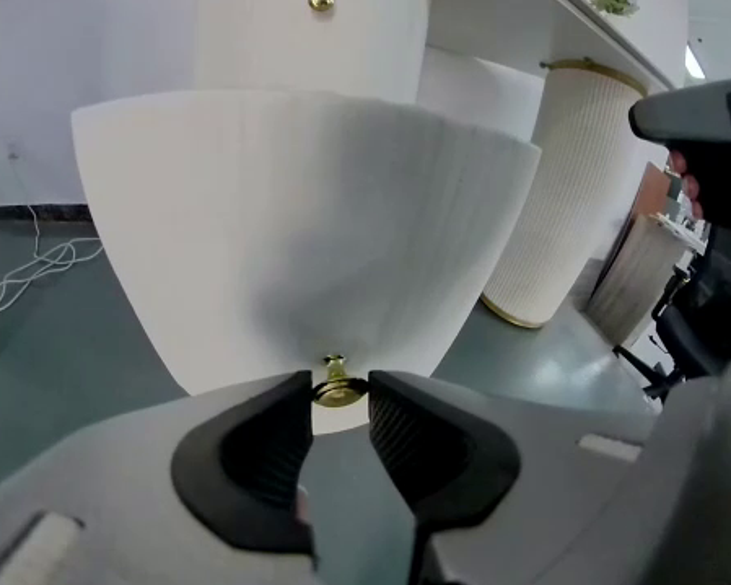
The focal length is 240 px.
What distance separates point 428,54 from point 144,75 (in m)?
0.975

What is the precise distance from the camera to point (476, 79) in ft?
2.035

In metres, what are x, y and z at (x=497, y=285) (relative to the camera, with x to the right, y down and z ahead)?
(0.413, -0.013, 0.735)

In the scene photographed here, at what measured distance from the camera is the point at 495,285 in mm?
740

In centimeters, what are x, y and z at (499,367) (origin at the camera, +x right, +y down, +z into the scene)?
(36.0, 20.7, 62.9)

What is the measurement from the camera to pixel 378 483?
403 mm

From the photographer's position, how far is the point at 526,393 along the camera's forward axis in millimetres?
589

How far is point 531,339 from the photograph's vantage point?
706 mm

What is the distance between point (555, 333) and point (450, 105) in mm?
849

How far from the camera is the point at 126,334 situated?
0.433 meters

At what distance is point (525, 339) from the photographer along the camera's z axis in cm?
70.4

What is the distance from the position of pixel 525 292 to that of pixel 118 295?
1153mm

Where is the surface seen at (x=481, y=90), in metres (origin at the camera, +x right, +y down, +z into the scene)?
(0.421, -0.677, 0.646)

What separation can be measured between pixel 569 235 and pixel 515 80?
0.602 m

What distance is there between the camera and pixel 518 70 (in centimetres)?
57.9

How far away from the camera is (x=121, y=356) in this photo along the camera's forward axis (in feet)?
1.315
